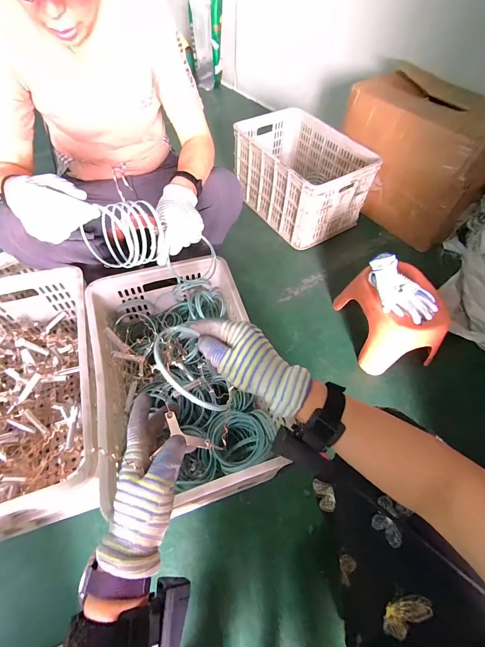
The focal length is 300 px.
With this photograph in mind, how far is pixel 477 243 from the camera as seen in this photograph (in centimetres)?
100.1

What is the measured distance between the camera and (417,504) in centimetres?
31.7

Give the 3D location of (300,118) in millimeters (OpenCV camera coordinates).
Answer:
(268, -945, 1374)

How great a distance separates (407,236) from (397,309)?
533 millimetres

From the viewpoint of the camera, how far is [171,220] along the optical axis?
577 millimetres

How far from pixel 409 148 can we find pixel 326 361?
2.794 feet

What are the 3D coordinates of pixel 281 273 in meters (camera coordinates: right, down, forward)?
(0.152, -0.198, 1.194)

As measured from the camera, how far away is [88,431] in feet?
1.830

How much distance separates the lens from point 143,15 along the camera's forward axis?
609 mm

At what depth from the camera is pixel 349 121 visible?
1228mm

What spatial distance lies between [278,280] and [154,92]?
2.291 ft

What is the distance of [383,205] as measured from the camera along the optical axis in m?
1.238

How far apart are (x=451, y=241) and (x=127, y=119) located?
1.267 m

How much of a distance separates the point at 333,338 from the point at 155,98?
2.738 feet

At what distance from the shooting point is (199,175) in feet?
2.298

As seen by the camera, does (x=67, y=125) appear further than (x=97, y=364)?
Yes

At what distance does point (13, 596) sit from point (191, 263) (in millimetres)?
836

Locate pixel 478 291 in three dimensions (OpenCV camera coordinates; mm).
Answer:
(715, -98, 930)

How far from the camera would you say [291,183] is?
3.640 feet

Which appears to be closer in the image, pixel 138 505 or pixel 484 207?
pixel 138 505

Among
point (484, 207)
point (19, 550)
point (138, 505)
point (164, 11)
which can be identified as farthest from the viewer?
point (484, 207)

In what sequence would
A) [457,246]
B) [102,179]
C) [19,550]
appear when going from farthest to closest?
[457,246], [102,179], [19,550]

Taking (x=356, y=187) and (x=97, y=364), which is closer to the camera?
(x=97, y=364)
